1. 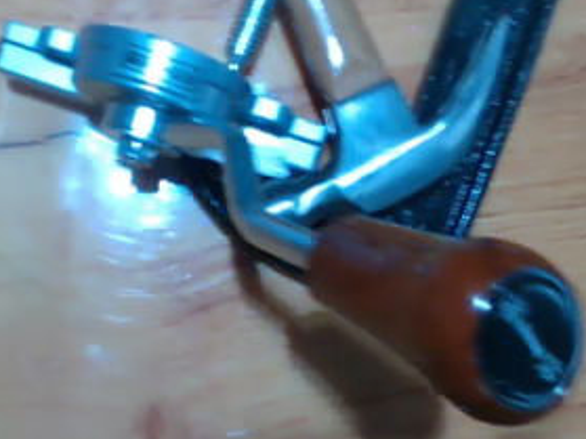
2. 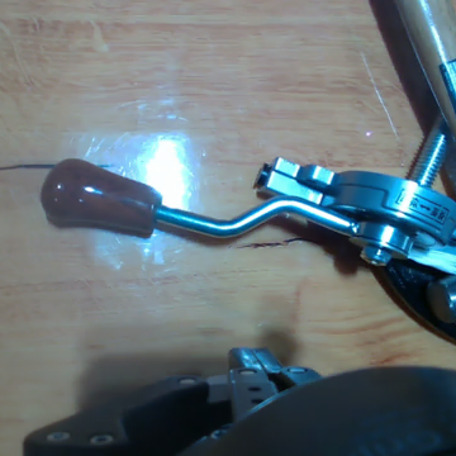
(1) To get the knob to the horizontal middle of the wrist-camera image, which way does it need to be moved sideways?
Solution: right
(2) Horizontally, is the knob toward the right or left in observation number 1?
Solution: right
